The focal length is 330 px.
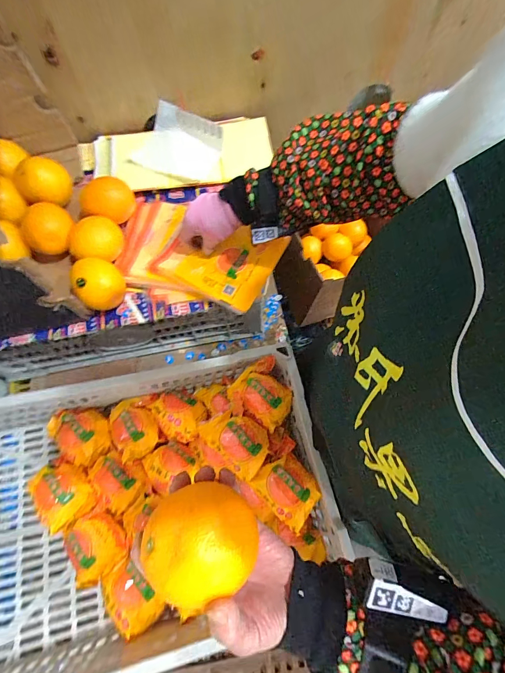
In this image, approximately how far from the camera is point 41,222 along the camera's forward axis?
55.2cm

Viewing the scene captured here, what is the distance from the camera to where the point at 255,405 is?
0.54 metres

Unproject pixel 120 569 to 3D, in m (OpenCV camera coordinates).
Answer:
(-0.195, 0.346, 0.488)

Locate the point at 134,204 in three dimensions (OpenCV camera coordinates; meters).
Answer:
(-0.222, -0.248, 0.622)

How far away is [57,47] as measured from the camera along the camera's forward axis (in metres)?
0.59

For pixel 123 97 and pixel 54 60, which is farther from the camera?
pixel 123 97

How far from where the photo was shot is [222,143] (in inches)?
26.40

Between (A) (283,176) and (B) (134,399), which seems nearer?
(A) (283,176)

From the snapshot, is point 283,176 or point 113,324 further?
point 113,324

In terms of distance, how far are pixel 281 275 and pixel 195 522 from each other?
0.73 m

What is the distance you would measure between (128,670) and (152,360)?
0.51 metres

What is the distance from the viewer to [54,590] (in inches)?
20.22

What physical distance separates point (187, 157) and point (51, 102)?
10.38 inches

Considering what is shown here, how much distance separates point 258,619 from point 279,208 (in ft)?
1.48

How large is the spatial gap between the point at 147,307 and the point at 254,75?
51.4 centimetres

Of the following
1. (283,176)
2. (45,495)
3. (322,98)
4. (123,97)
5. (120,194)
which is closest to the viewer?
(283,176)

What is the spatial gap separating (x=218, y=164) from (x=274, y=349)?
0.45 metres

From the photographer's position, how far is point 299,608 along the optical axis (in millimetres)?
257

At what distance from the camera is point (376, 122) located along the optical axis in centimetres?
37.6

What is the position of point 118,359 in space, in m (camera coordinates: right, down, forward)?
(-0.300, 0.051, 0.738)

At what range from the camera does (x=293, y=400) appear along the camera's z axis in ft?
1.83

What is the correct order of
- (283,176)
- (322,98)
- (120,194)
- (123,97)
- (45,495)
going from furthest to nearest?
(322,98)
(123,97)
(120,194)
(45,495)
(283,176)

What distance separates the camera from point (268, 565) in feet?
0.90
